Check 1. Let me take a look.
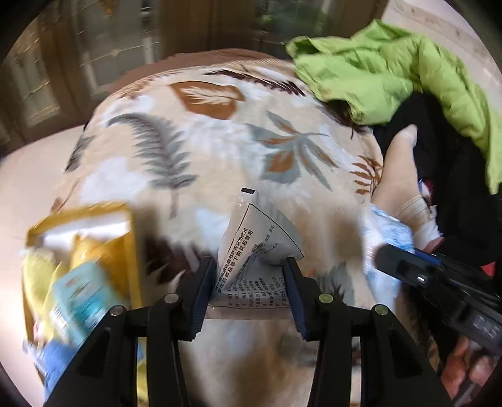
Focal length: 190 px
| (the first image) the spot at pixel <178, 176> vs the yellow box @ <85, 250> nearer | yellow box @ <85, 250> |
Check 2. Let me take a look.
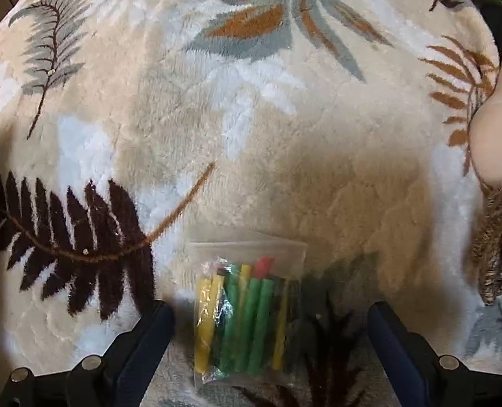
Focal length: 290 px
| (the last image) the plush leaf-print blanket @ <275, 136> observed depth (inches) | 5 |
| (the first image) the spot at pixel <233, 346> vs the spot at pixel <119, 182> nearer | spot at pixel <233, 346> |
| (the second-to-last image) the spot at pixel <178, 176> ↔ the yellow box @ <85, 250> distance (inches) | 5 |
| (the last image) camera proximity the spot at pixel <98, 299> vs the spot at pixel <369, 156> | spot at pixel <98, 299> |
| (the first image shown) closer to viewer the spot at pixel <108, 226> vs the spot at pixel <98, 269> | spot at pixel <98, 269> |
